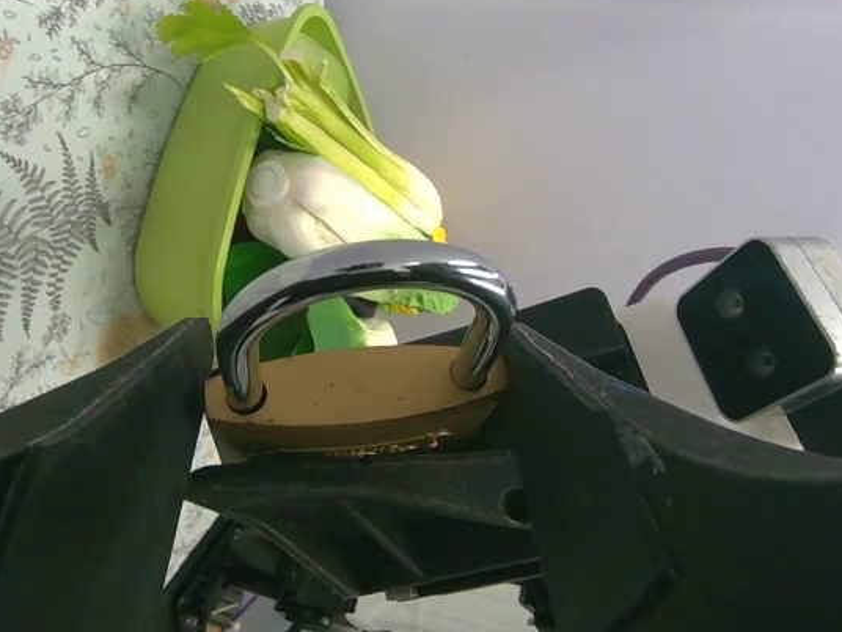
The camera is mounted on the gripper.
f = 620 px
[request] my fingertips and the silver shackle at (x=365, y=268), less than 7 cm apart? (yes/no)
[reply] yes
